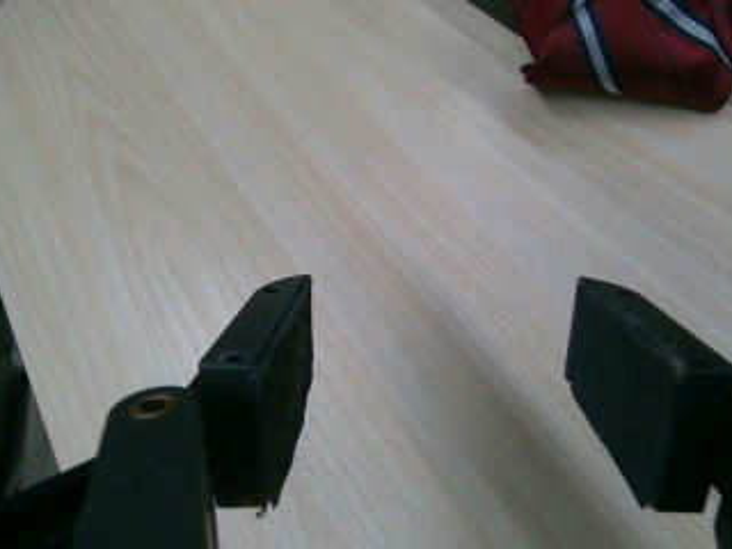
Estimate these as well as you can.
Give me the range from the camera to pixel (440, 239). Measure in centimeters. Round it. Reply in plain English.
Pixel (440, 239) lies at roughly 17 centimeters from the camera.

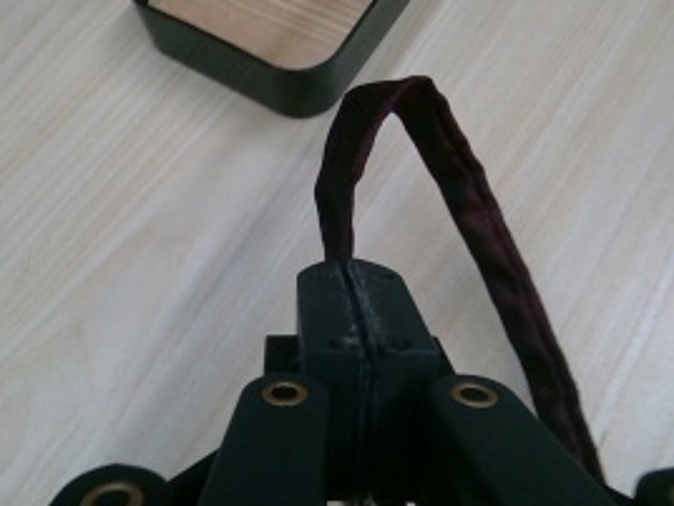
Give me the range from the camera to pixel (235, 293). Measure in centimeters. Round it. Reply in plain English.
Pixel (235, 293) lies at roughly 20 centimeters from the camera.

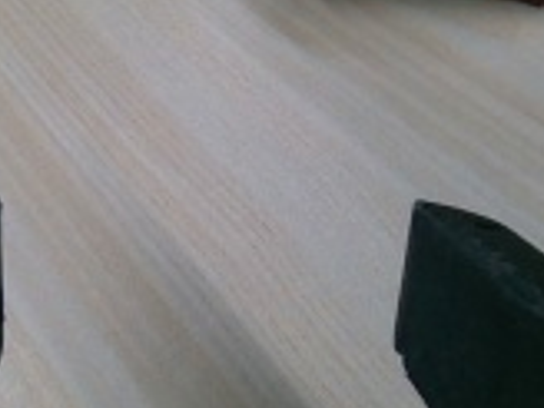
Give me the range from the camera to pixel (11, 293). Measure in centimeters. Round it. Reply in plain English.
Pixel (11, 293) lies at roughly 15 centimeters from the camera.

